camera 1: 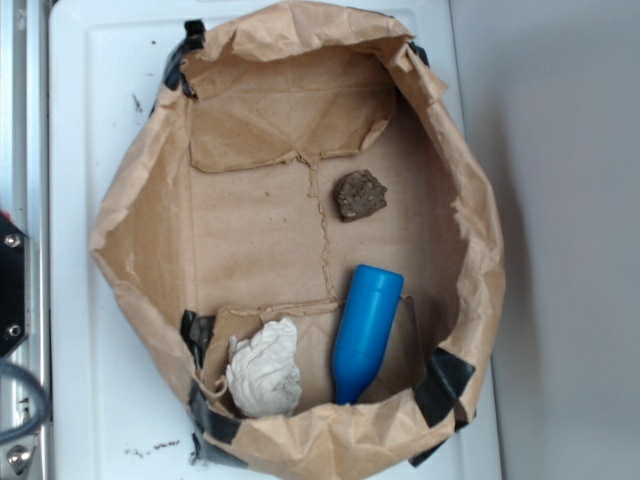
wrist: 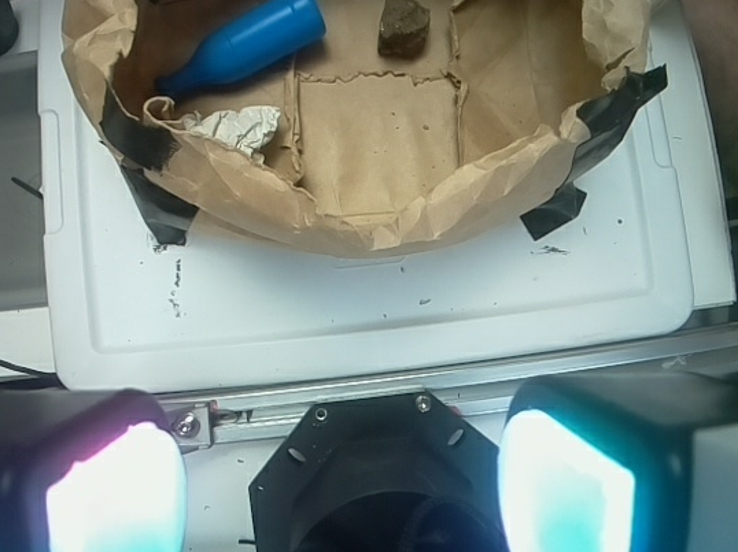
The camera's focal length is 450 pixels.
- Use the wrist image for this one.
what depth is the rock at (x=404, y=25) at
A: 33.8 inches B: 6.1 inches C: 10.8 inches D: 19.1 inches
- C: 10.8 inches
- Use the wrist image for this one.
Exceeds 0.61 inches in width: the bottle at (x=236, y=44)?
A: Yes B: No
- A: Yes
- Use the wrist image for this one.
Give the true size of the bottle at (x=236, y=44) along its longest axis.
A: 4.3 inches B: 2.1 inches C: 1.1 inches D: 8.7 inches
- A: 4.3 inches
